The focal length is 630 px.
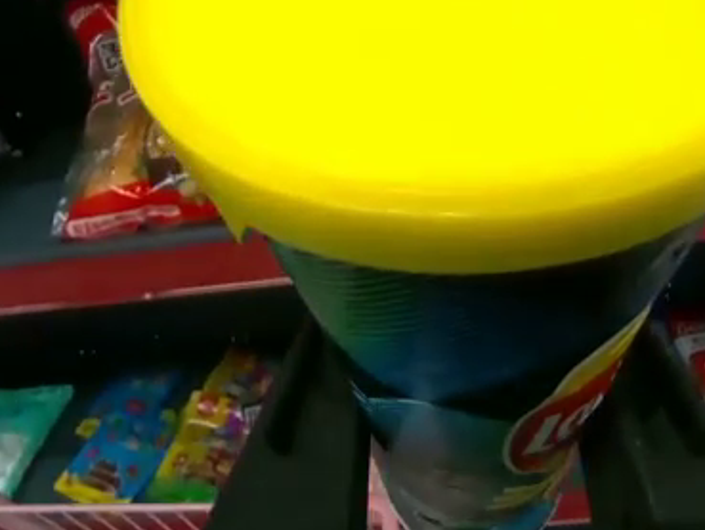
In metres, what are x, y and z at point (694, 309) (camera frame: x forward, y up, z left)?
(0.838, -0.063, -0.491)

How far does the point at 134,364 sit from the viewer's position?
1.029 m

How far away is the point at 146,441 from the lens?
91.6 centimetres

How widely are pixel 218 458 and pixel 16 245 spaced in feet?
1.294

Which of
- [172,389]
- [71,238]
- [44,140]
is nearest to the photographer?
[71,238]

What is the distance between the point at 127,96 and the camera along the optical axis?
569 millimetres

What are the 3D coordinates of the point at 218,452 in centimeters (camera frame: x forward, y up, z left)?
(85.0, -25.3, 17.7)

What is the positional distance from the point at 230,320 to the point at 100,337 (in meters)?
0.225

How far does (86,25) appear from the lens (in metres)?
0.617

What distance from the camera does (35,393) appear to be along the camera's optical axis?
102.1 cm

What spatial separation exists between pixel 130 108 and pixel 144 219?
0.328ft

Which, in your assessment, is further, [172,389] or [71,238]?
[172,389]

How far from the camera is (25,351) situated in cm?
107.8

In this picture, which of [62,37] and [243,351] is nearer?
[62,37]

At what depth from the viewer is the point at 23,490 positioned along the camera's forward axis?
0.925 m

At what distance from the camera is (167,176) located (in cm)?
53.2

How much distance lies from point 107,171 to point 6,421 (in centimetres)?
62.6

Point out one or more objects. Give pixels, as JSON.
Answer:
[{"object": "yellow-lidded chip can", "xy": [478, 90]}]
